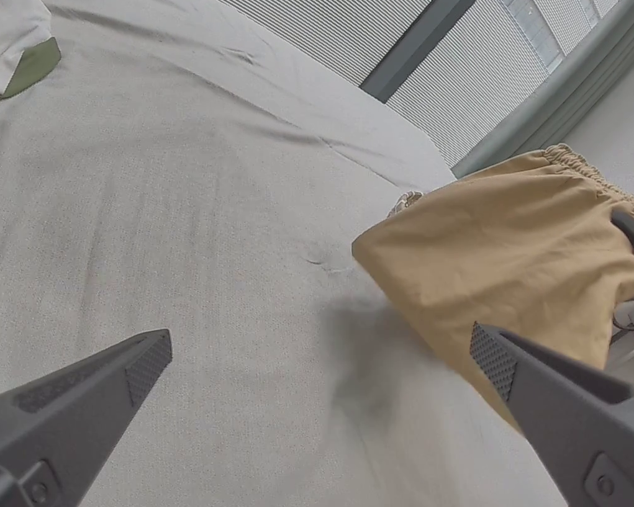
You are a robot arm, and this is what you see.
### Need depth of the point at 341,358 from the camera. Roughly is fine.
Approximately 35 cm.

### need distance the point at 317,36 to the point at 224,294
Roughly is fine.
Approximately 120 cm.

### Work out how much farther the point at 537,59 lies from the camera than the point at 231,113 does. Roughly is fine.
Approximately 75 cm.

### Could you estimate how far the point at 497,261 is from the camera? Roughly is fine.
Approximately 22 cm.

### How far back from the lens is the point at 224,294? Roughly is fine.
Approximately 31 cm.

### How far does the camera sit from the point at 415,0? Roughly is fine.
Approximately 105 cm.

